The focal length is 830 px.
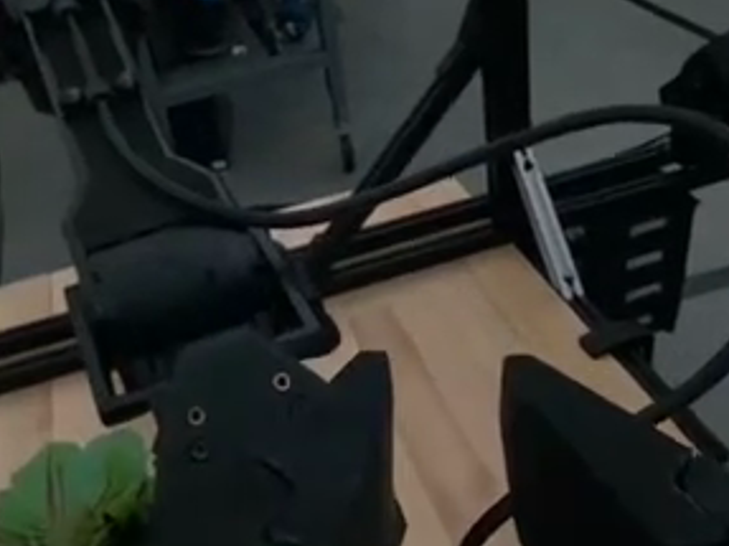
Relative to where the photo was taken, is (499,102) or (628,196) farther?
(628,196)

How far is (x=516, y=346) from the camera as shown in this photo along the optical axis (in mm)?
758

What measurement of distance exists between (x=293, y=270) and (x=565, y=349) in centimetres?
48.0

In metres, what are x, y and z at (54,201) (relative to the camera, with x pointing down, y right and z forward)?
(-0.268, -1.159, 3.089)

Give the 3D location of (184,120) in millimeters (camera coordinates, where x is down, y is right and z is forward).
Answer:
(-602, -709, 3240)

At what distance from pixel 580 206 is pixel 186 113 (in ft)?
8.500

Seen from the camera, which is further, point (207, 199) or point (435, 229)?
point (435, 229)

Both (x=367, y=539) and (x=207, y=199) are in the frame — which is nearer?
(x=367, y=539)

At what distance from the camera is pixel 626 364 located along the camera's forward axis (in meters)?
0.719

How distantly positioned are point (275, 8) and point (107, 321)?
3553 mm

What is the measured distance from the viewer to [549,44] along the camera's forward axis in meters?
3.812

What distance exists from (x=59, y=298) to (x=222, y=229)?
2.116 feet

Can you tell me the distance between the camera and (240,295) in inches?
12.18

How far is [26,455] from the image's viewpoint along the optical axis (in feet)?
2.371

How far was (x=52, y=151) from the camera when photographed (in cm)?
348.1

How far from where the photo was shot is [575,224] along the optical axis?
90.4 cm

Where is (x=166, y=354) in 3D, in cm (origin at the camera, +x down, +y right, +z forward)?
(2.9, -7.2, 30.0)

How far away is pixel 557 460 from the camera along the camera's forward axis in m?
0.085

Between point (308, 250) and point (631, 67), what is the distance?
3008 millimetres

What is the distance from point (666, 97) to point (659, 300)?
0.239m

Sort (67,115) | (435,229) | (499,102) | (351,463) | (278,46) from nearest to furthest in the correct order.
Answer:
(351,463), (67,115), (499,102), (435,229), (278,46)

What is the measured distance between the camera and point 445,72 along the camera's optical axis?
30.41 inches

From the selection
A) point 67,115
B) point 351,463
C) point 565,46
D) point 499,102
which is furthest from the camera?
point 565,46
